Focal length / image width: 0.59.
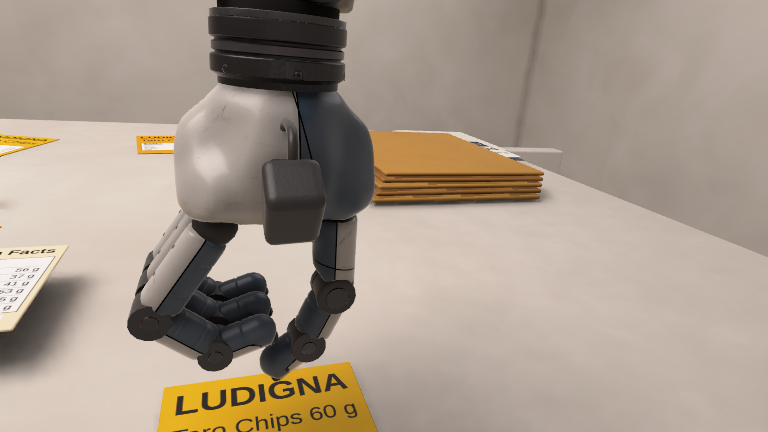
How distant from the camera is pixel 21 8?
2114 millimetres

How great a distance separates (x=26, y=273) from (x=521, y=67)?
3152 mm

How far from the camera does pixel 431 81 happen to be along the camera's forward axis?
2.90 meters

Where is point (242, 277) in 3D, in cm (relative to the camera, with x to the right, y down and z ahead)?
(-8.1, 3.5, 26.2)

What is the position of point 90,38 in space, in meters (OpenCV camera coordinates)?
(-1.436, -0.868, 2.239)

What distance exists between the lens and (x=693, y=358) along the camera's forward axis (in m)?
0.40

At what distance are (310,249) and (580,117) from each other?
8.404 ft

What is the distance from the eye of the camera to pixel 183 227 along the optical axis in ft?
0.70

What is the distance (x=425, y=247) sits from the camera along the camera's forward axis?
58.2 cm

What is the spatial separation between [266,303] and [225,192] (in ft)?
0.27

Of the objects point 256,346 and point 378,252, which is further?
point 378,252

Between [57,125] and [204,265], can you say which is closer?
[204,265]

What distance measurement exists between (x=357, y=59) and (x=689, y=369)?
8.462 ft

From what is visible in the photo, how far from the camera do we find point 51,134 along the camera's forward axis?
3.236 ft

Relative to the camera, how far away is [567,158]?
9.210 ft

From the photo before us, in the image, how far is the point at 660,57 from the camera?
7.229ft

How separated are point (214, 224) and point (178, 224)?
1.56 inches

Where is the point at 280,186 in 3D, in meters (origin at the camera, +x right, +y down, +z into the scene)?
(-0.030, -0.009, 0.134)

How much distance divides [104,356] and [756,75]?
7.673ft

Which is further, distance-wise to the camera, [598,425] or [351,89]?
[351,89]

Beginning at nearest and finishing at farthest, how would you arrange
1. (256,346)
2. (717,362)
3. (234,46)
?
(234,46), (256,346), (717,362)

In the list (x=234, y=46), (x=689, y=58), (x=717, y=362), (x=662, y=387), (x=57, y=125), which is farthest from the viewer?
(x=689, y=58)

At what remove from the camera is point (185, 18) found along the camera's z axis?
7.687 ft
